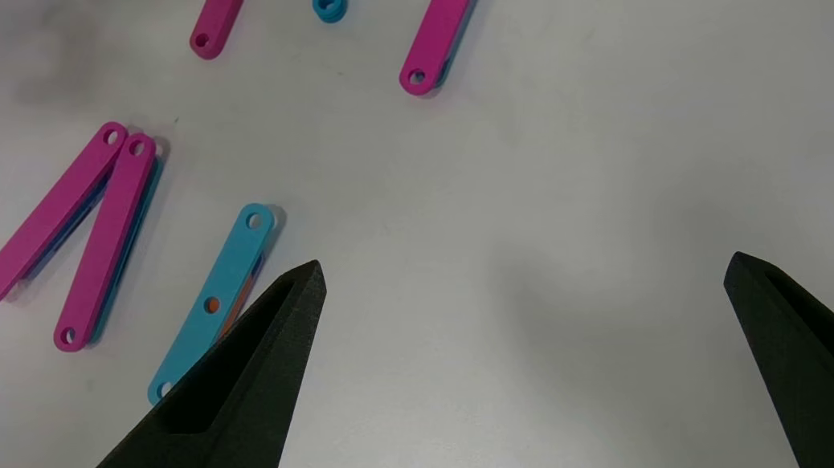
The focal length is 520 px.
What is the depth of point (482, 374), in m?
0.259
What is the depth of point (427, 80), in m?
0.277
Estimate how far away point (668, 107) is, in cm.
26.8
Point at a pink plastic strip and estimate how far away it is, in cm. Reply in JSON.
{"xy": [79, 315], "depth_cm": 28.7}
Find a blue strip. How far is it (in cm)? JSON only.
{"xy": [236, 266], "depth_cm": 27.7}
